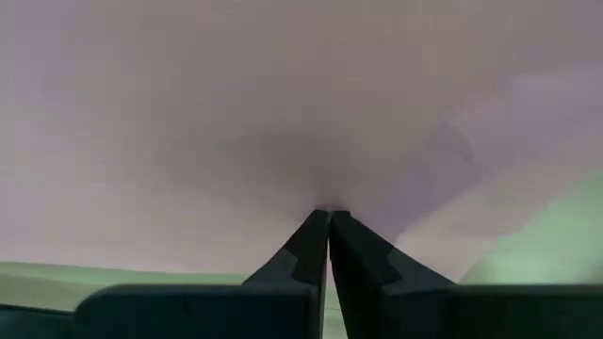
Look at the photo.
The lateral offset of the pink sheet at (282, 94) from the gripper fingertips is 1.6 cm to the left.
